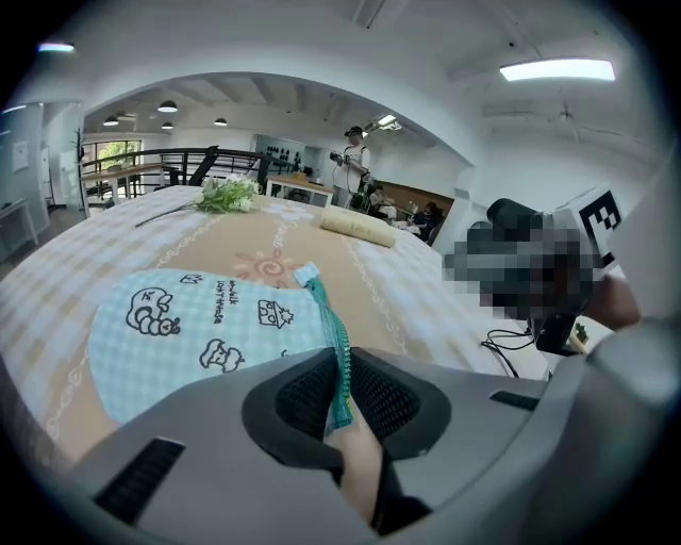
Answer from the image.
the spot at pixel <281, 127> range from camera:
3.7 m
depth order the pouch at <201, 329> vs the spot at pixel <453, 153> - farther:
The spot at pixel <453, 153>
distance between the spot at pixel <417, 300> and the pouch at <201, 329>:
0.3 m
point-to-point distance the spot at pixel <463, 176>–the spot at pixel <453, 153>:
0.6 m
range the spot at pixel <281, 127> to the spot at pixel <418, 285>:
5.8 m
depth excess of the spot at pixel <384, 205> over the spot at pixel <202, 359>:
4.0 m
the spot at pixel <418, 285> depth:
0.3 m
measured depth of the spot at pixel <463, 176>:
2.8 m
